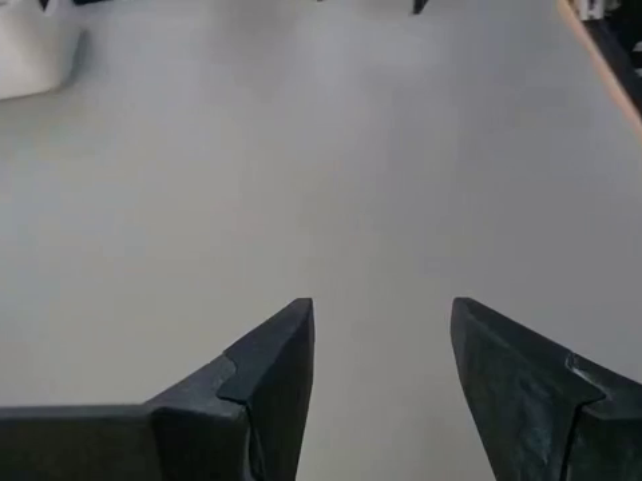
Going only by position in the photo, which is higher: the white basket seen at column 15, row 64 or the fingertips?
The white basket seen at column 15, row 64.
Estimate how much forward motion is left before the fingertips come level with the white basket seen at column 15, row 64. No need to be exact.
31 cm.
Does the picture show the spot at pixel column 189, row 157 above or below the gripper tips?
Above.
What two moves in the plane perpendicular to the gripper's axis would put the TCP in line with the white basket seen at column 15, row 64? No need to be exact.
30 cm to the left, then 8 cm up.
